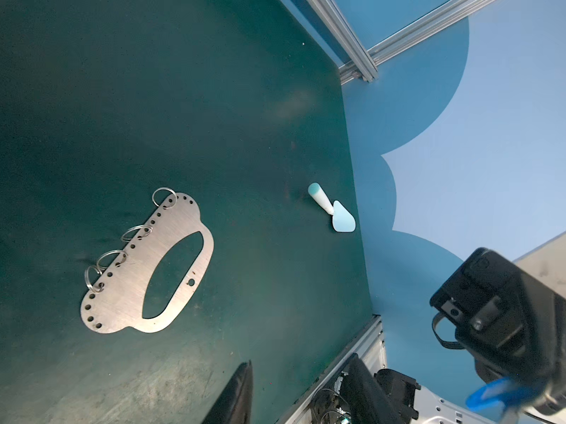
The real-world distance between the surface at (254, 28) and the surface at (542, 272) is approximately 50.1 cm.
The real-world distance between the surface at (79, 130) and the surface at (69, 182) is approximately 4.5 cm.
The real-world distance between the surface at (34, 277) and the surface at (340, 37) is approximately 64.9 cm.
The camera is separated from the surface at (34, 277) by 18.6 cm.
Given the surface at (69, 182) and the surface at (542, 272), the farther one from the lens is the surface at (69, 182).
